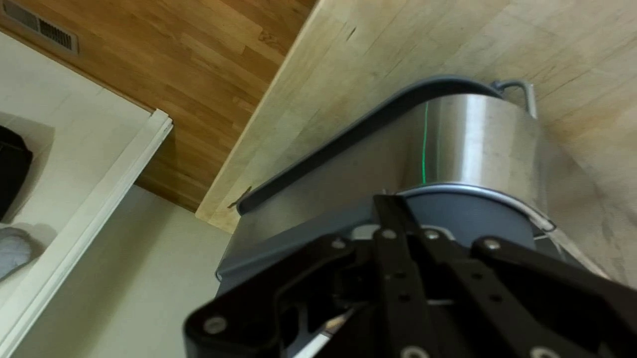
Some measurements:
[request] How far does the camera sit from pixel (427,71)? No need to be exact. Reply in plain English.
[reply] The distance from the camera to pixel (427,71) comes out to 26 cm.
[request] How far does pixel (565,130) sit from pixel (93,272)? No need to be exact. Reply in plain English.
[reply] A string stretched from pixel (93,272) to pixel (565,130) would measure 271 cm.
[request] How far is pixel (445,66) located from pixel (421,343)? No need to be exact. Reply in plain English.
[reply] The Euclidean distance from pixel (445,66) to pixel (421,343) measures 22 cm.
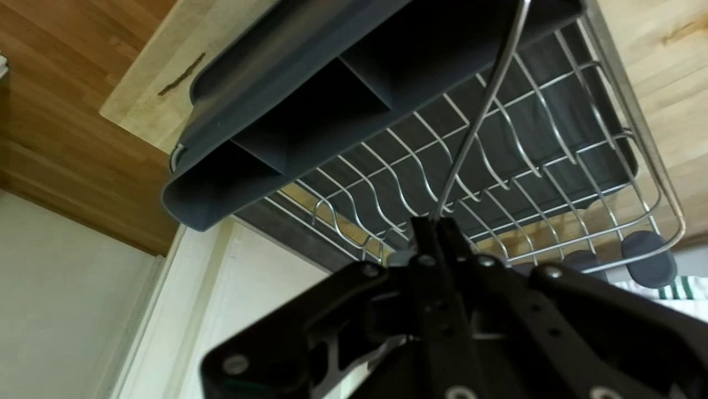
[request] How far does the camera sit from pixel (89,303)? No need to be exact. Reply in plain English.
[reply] The distance from the camera to pixel (89,303) comes out to 232 cm.
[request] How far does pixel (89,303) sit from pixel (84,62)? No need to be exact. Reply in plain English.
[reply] A string stretched from pixel (84,62) to pixel (89,303) would measure 145 cm.
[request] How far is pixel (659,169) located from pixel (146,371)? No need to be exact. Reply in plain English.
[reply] The Euclidean distance from pixel (659,169) to pixel (146,371) measures 166 cm.
